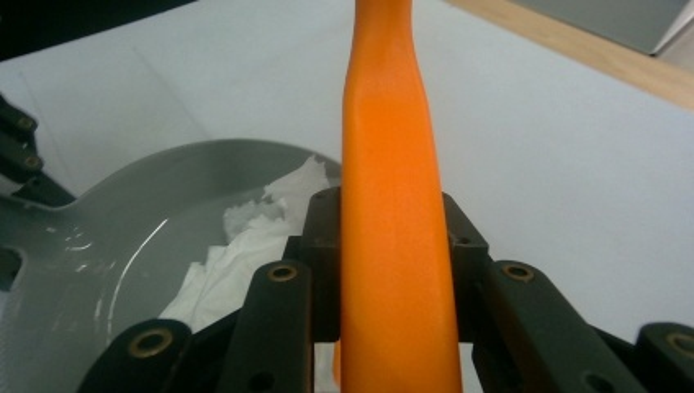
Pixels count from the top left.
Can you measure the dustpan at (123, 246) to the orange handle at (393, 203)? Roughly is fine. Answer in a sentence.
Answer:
The dustpan at (123, 246) and the orange handle at (393, 203) are 20 cm apart.
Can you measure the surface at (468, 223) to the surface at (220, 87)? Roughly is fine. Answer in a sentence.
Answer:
The surface at (468, 223) and the surface at (220, 87) are 28 cm apart.
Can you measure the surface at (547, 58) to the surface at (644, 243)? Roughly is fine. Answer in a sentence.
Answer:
The surface at (547, 58) and the surface at (644, 243) are 19 cm apart.
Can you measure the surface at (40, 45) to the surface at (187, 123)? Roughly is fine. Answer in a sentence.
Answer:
The surface at (40, 45) and the surface at (187, 123) are 22 cm apart.
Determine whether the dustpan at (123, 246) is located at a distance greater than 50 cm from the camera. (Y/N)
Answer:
N
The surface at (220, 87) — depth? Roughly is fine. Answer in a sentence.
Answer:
From the lens, the surface at (220, 87) is about 30 cm away.
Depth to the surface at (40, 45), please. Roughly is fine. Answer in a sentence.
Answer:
Measured from the camera, the surface at (40, 45) is 36 cm away.
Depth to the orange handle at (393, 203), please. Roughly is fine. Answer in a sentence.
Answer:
The orange handle at (393, 203) appears at a camera distance of 8 cm.
